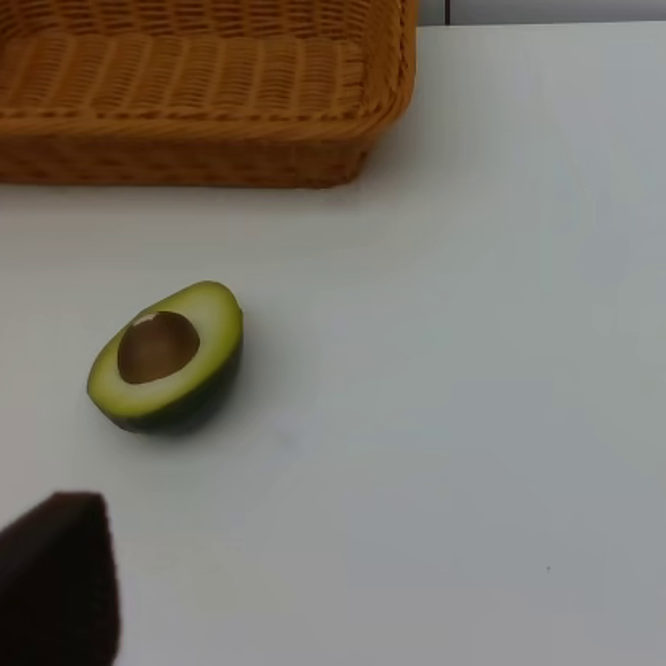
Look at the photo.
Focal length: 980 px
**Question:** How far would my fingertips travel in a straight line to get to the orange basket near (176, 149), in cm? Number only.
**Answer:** 44.2

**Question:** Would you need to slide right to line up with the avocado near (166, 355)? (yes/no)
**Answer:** no

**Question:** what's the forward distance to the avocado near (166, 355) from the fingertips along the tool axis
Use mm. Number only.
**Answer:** 288

